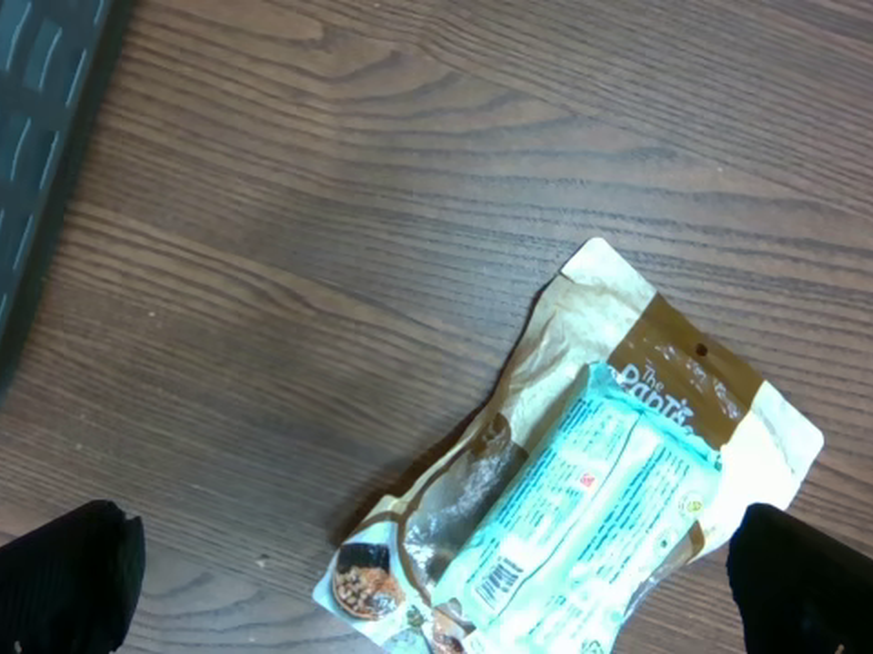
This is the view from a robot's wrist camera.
- Give the two-axis move, ignoring depth, that centers the gripper on the barcode seen at <499, 582>. In centimetres, please. Format: JSON Positive means right and down.
- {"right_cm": 3.7, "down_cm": 13.9}
- Are my finger tips less than 10 centimeters off from the teal packet seen at <588, 520>? Format: JSON
- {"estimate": false}
- If the end effector travels 5 centimeters straight along where it's pointed, does it stop short of the barcode seen at <499, 582>? Format: JSON
- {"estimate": true}
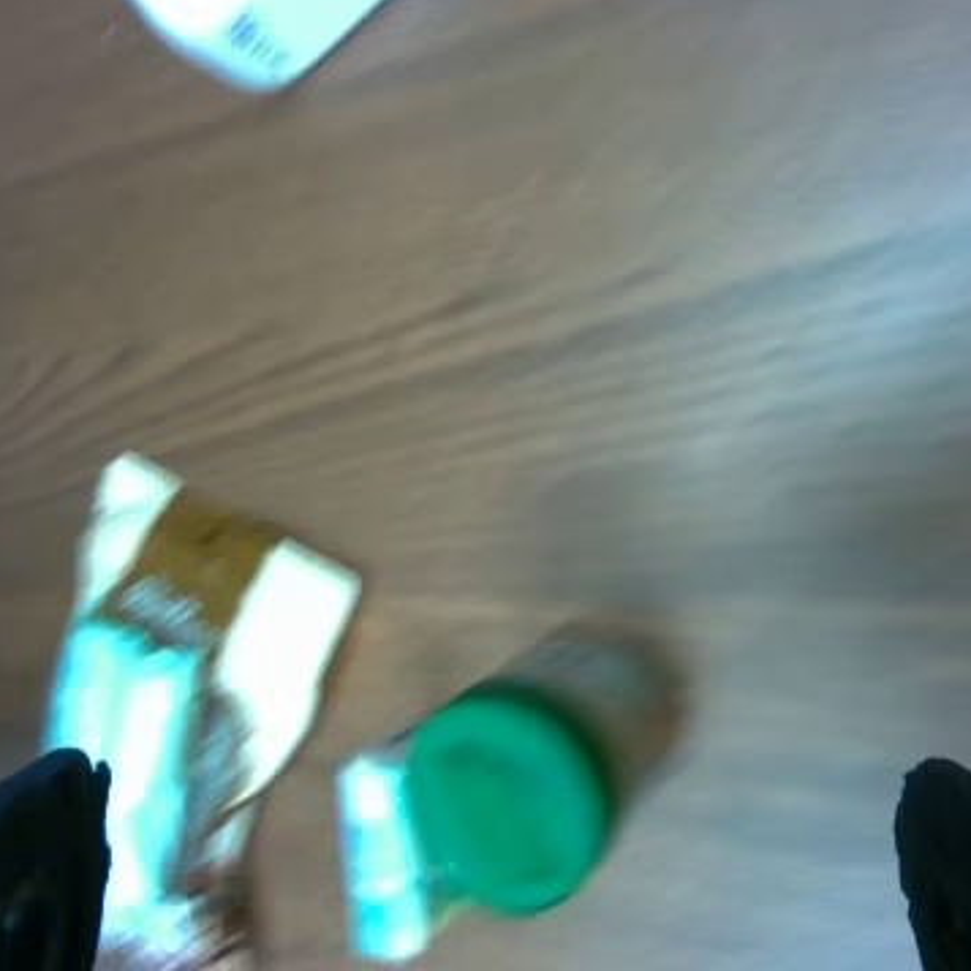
- Give the two-axis move, ignoring depth, that centers the gripper on the bottle seen at <254, 33>. In centimetres, please. Format: JSON Count right and down as positive.
- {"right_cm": -10.4, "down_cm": -8.6}
- If the end effector travels 10 centimeters straight along where it's pointed, does it stop short of the bottle seen at <254, 33>? Format: JSON
- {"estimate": true}
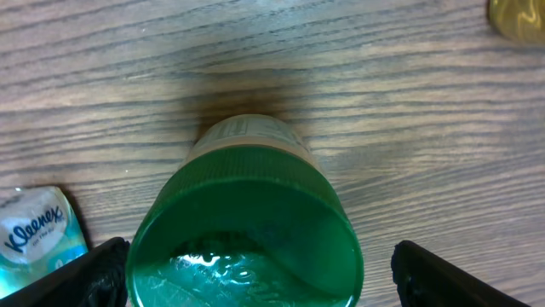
- Give the two-axis move, ignoring depth, that centers the gripper on the bottle seen at <517, 15>. In centimetres, please. Format: JSON Use signs: + is right and down.
- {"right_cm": 11.5, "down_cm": -7.6}
- If the end effector travels 6 centimeters straight along where it's pointed, does it stop short of the teal packet seen at <43, 239>? Format: JSON
- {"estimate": false}
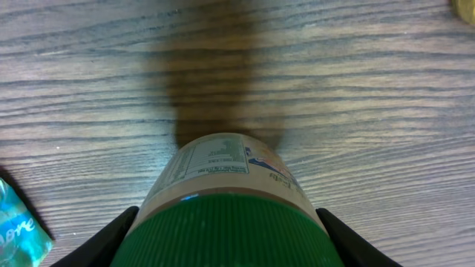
- Give the two-axis move, ignoring depth, that centers the gripper on the teal packet seen at <25, 240>. In centimetres, please. Format: JSON Count right and down as positive.
- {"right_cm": -12.6, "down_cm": 4.7}
- If the end effector travels 1.7 centimeters straight along where it's pointed, does it stop short of the teal packet seen at <25, 240>? Format: JSON
- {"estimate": true}
